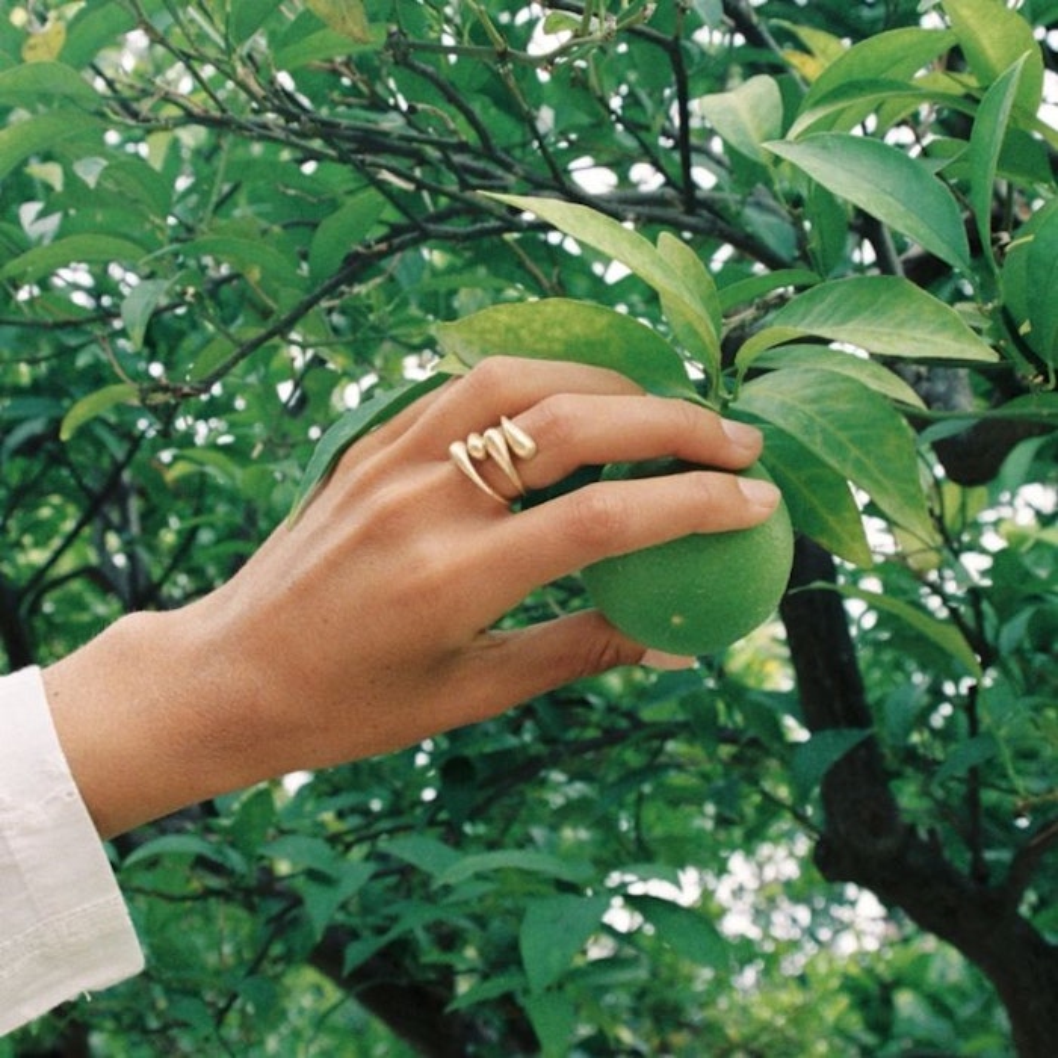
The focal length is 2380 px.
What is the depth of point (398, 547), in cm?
68.3
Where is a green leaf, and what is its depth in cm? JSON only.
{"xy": [569, 340], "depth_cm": 68.5}
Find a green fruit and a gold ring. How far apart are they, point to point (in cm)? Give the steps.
Green fruit: at (694, 579), depth ≈ 70.3 cm
Gold ring: at (494, 451), depth ≈ 66.7 cm
Gap in the image plane ≈ 6.9 cm
Depth gap = 70.3 - 66.7 = 3.6 cm
Total distance = √(gap in the image plane² + depth gap²) = √(6.9² + 3.6²) = 7.8 cm
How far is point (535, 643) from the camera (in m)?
0.76
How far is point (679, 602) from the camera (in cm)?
70.8
